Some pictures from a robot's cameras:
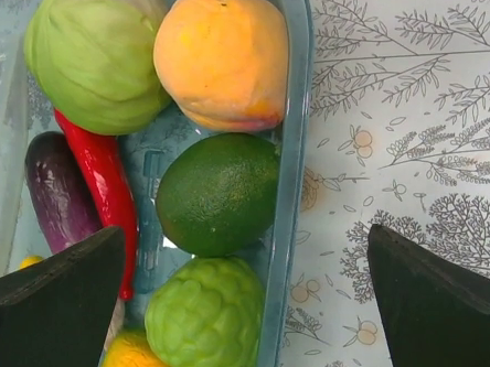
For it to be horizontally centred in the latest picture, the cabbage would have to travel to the right.
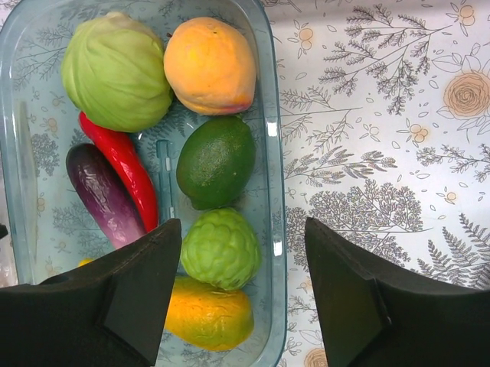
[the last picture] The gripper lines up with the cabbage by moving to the left.
